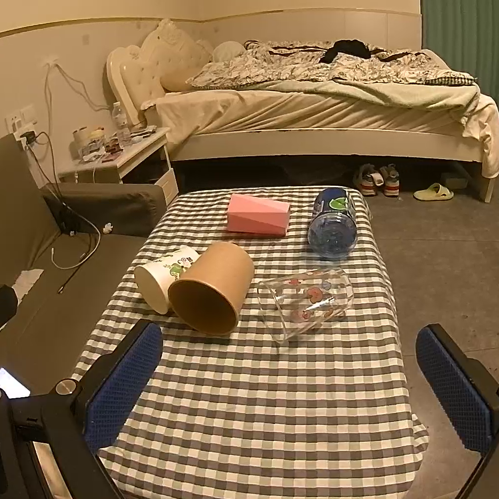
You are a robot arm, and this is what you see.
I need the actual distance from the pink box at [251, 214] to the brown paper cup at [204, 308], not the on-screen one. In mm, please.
Approx. 178 mm
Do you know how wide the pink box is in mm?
Approx. 59 mm
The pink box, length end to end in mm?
Approx. 100 mm
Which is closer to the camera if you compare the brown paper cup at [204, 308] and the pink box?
The brown paper cup
